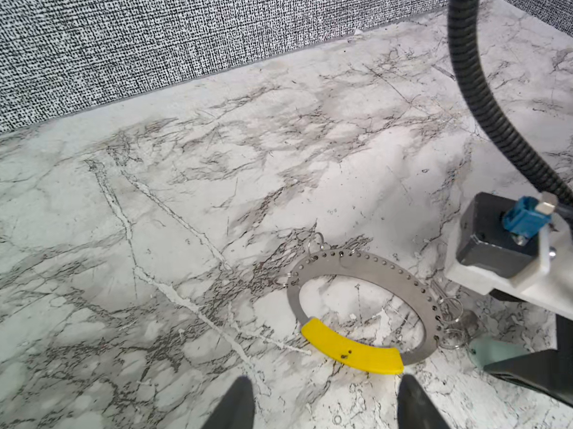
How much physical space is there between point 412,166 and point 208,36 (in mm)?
337

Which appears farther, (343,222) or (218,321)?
(343,222)

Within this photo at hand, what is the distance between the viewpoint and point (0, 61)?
0.40 m

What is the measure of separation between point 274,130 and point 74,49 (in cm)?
25.8

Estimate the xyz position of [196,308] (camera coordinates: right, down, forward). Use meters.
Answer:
(-0.072, 0.073, 0.275)

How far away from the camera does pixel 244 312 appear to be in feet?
0.89

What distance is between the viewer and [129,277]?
0.29 meters

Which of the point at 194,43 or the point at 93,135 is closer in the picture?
the point at 93,135

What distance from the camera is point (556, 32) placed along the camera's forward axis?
51.7cm

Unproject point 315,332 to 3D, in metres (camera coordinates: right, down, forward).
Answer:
(0.025, 0.088, 0.255)

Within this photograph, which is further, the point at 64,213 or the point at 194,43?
the point at 194,43

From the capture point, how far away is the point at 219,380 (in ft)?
0.80

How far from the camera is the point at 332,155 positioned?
367 millimetres

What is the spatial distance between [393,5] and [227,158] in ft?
1.46

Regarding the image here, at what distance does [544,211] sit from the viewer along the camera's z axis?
0.13 metres

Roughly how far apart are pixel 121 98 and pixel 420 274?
448mm

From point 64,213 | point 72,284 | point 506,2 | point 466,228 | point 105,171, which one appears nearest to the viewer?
point 466,228

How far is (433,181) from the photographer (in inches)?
13.36

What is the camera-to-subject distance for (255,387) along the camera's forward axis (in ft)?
0.79

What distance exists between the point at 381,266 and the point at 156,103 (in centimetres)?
34.2

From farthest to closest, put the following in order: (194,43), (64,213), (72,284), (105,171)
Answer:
1. (194,43)
2. (105,171)
3. (64,213)
4. (72,284)

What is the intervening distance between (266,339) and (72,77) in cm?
39.9

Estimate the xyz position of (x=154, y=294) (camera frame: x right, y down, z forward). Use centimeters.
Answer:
(-10.9, 6.4, 28.5)
